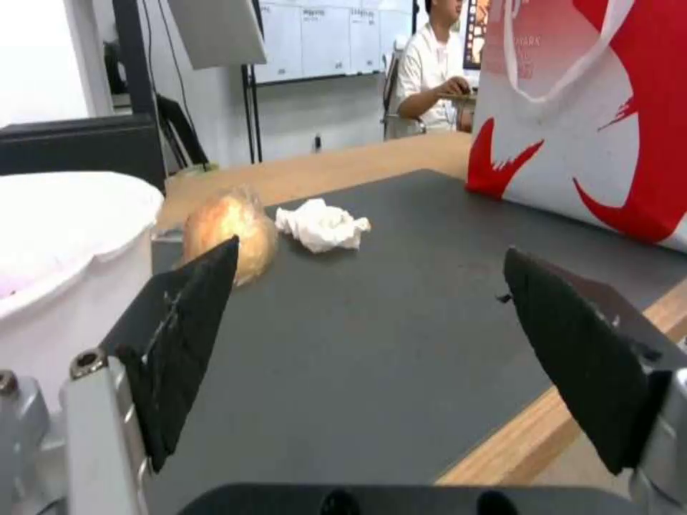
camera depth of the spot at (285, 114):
119.5 inches.
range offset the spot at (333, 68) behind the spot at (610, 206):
101.5 inches.
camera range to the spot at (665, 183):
13.2 inches.
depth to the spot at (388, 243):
15.7 inches.
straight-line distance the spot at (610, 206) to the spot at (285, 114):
115.0 inches.
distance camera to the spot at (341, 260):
14.5 inches.
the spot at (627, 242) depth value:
14.8 inches.
